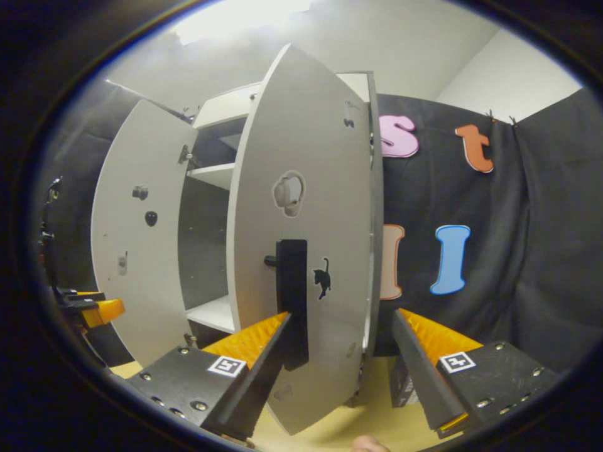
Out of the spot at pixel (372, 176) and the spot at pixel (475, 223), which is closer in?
The spot at pixel (372, 176)

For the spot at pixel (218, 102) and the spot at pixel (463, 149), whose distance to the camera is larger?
The spot at pixel (463, 149)

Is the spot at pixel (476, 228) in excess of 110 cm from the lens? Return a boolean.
False

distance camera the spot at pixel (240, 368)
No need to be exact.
7 cm

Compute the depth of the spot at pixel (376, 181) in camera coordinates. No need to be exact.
34 cm

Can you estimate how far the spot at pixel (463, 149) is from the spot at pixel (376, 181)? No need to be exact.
60 cm

